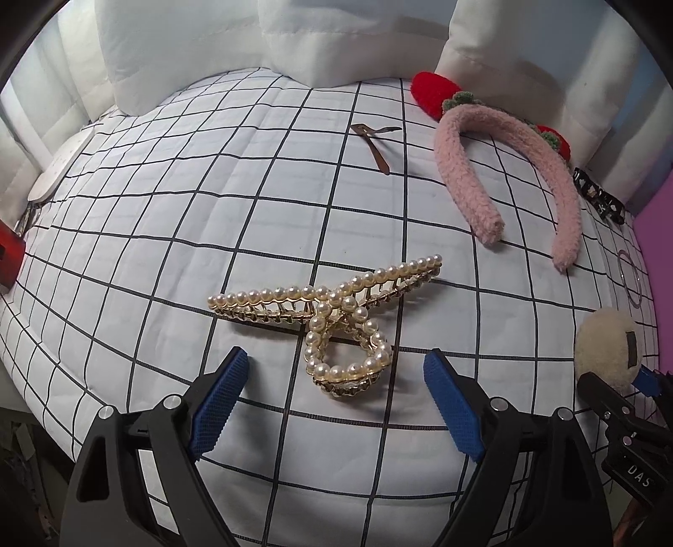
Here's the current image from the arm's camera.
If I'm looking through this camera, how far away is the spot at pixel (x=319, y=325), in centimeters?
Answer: 9.3 cm
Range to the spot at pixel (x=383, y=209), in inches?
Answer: 5.8 in
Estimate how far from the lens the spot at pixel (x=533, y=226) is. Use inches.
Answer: 5.9 in
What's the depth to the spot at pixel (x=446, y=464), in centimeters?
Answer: 9.5 cm
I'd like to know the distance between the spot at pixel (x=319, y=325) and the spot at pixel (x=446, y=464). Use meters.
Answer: 0.095 m
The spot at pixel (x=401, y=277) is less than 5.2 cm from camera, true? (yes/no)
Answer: no
